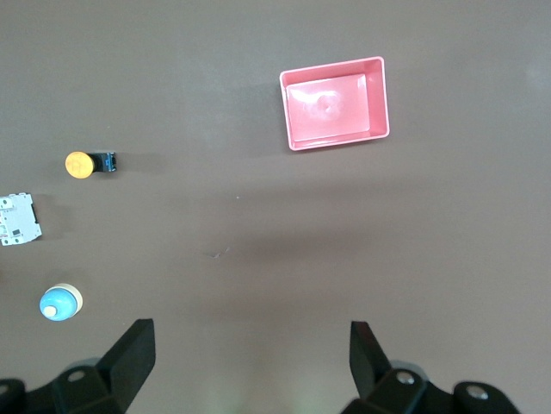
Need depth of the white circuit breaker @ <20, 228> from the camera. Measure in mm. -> 533 mm.
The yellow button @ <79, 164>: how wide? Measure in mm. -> 39 mm.
